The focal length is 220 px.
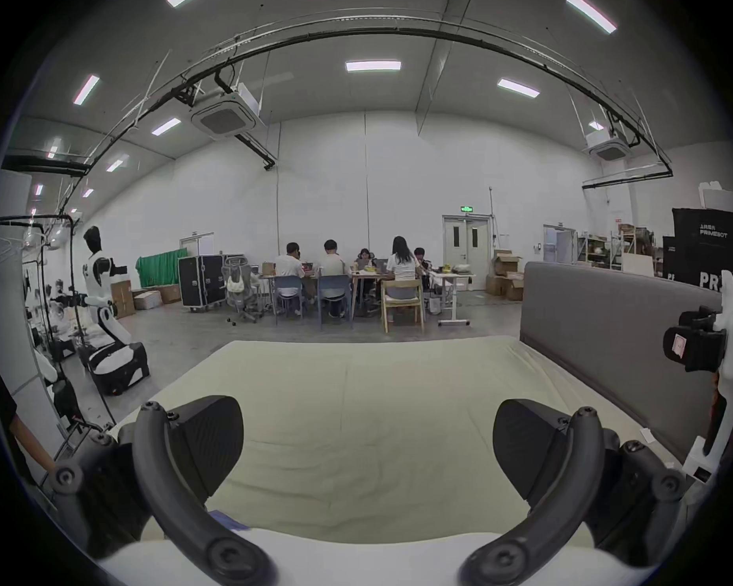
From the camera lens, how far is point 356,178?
5.709 m

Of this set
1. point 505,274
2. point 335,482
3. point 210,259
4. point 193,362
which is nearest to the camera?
point 335,482

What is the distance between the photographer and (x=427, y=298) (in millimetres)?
4191

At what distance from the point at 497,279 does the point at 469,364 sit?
5.262 metres

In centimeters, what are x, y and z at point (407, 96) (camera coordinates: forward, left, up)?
(456.2, -109.5, 543.4)

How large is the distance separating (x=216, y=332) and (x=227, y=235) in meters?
4.335

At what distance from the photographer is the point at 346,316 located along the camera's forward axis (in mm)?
3941

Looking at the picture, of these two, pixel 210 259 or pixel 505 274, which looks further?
pixel 505 274

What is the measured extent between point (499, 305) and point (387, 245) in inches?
128.33

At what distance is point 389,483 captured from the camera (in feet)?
1.427

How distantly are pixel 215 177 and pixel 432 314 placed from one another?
305.08 inches

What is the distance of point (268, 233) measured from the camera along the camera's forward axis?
604.2 centimetres

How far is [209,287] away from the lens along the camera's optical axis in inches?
178.39

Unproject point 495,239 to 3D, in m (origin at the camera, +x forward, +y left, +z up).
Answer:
(5.872, -3.852, 1.612)

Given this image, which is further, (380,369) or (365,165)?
(365,165)

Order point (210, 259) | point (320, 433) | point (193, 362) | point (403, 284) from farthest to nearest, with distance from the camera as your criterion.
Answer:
point (210, 259)
point (403, 284)
point (193, 362)
point (320, 433)

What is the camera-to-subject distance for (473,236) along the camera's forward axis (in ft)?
19.652

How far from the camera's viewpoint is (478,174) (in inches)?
218.34

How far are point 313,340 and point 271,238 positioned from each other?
4.428 m

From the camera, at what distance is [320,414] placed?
28.74 inches

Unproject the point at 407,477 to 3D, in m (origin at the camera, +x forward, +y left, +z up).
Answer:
(0.449, -0.103, -0.480)

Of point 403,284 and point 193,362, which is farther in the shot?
point 403,284

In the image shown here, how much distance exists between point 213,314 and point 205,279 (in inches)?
33.54
